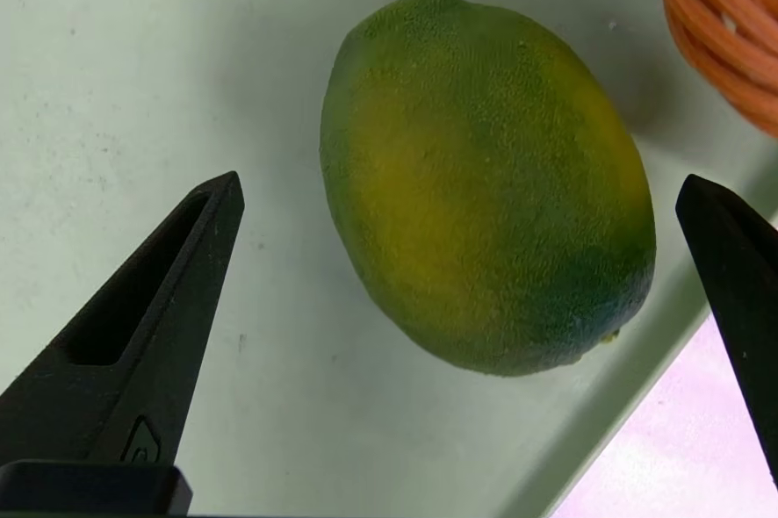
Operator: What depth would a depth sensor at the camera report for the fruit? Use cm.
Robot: Around 9.9 cm
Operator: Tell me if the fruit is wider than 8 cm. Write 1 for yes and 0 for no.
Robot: 0
